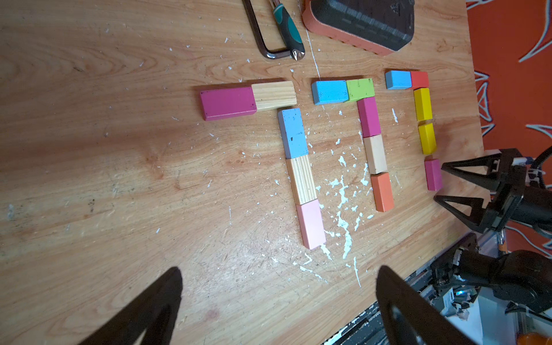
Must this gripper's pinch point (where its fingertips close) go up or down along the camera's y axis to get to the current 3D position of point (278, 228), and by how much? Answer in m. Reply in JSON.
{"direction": "down", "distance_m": 0.026}

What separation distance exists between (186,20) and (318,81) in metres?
0.177

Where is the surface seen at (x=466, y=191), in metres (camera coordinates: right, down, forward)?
(0.474, 0.059, 0.487)

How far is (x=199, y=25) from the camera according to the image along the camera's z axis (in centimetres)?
22.1

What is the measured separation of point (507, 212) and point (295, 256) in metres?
0.385

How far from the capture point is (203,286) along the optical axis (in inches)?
8.53

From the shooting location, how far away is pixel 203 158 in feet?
0.722

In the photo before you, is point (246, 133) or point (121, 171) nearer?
point (121, 171)

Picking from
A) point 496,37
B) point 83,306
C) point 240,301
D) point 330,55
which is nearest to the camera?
point 83,306

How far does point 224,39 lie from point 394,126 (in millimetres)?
325

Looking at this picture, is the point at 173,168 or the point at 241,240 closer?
the point at 173,168

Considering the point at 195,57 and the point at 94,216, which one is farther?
the point at 195,57

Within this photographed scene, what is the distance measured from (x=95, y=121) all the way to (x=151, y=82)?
0.061m

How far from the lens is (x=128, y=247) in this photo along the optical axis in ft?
0.618

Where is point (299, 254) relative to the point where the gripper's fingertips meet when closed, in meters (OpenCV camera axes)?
(0.029, 0.065, 0.176)

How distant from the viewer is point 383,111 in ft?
1.170

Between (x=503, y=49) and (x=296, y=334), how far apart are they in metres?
0.825

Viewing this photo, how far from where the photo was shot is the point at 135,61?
19.4 cm

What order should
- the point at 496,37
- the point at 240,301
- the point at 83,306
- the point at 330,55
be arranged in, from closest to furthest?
the point at 83,306, the point at 240,301, the point at 330,55, the point at 496,37

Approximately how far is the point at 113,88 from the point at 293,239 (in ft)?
0.847

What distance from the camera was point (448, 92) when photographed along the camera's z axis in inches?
18.25

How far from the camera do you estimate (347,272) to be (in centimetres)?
30.8

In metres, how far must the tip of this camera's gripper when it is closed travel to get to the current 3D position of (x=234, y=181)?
0.153

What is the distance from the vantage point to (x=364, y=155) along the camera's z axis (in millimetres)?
332

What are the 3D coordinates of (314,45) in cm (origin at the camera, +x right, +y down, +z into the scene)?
(5.5, -17.1, 29.2)

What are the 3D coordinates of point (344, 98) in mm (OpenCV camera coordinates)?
(101, -99, 298)

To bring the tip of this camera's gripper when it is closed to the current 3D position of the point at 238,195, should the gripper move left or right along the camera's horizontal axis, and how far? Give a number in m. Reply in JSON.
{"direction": "left", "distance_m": 0.049}
